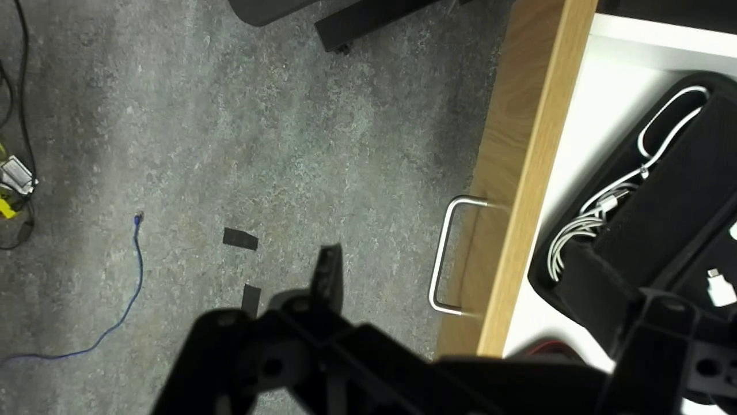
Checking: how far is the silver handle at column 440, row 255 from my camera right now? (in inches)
14.4 in
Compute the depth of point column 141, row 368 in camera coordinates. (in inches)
53.7 in
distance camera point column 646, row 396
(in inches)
3.0 in
